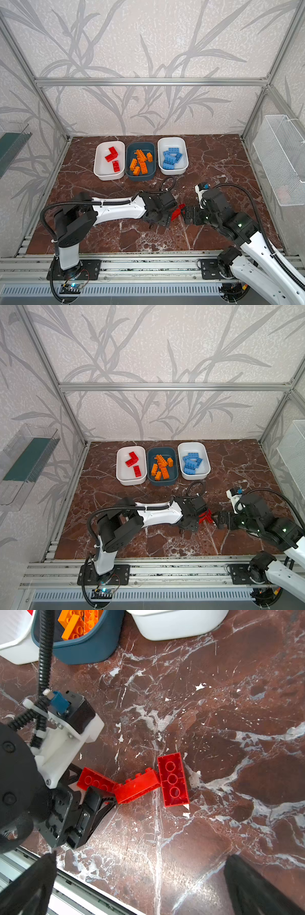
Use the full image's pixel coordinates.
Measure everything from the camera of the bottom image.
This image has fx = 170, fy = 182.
Q1. My fingers vs the red brick at [94, 780]: how far apart, left to right?
A. right by 6.2 centimeters
B. left by 6.2 centimeters
A1. B.

Q2. Along the approach vector, what's the offset from the TCP to the red brick at [94, 780]?
A. 16.2 centimeters
B. 11.5 centimeters
A2. A.

